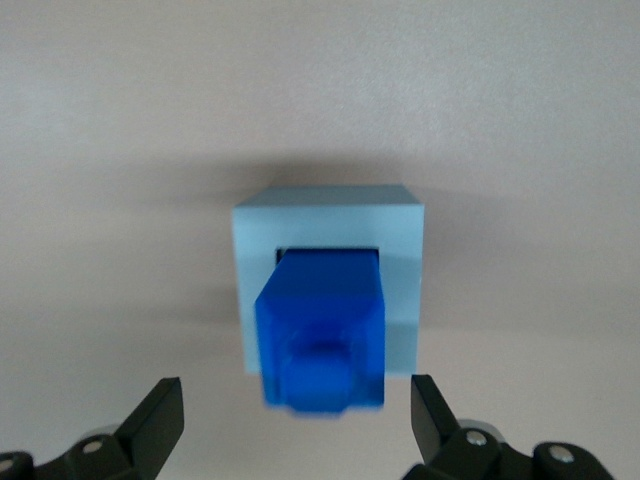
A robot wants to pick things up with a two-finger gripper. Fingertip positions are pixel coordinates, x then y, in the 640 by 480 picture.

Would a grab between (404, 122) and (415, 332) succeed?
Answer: No

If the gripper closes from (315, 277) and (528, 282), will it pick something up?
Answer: No

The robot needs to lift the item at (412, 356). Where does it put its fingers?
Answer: [[225, 349], [423, 378]]

